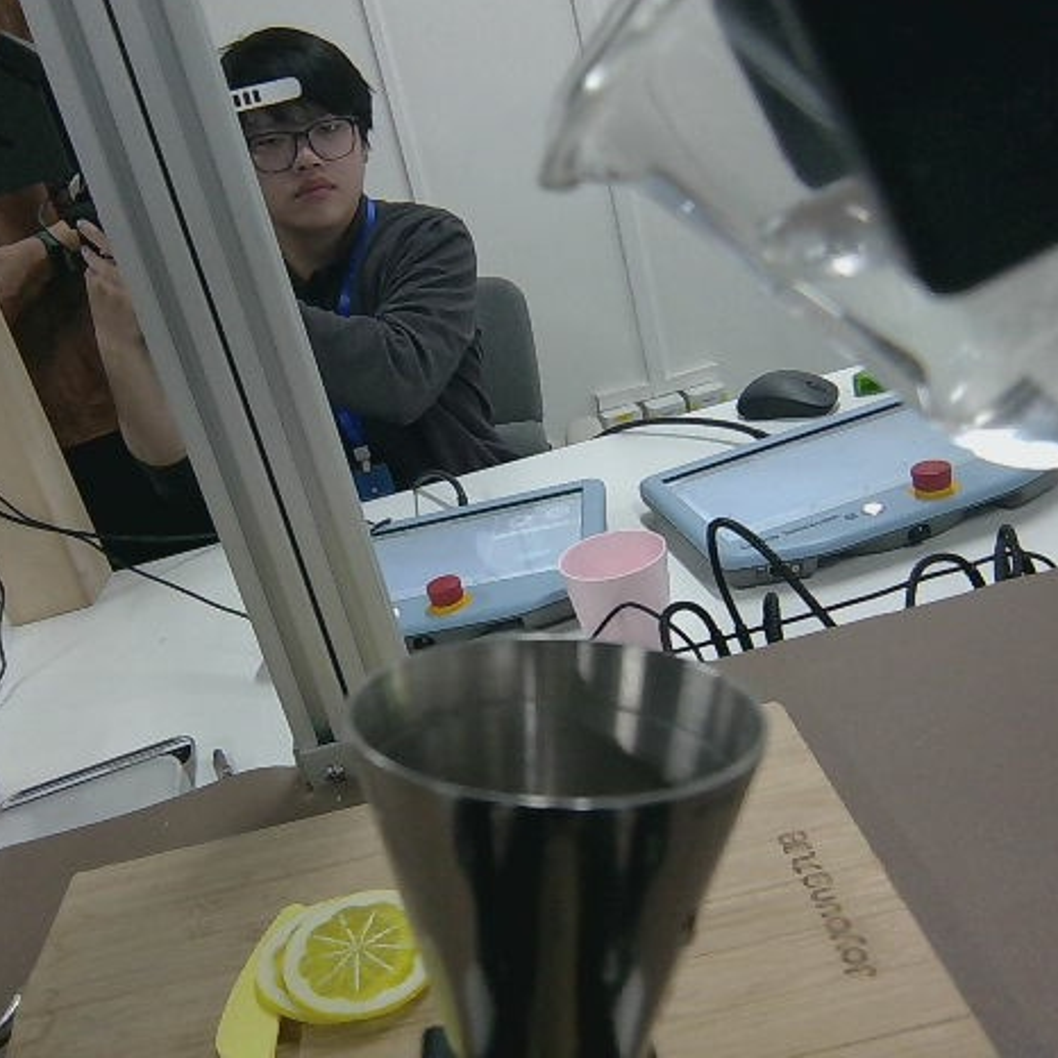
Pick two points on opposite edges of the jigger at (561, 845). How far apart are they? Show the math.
Physical size ≈ 3.3 cm
Opposite edges: (384, 845), (725, 845)
Apparent size = 725 − 384 = 341 px
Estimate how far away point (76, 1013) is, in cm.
39.9
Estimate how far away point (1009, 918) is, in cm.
35.0
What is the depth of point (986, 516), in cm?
80.3
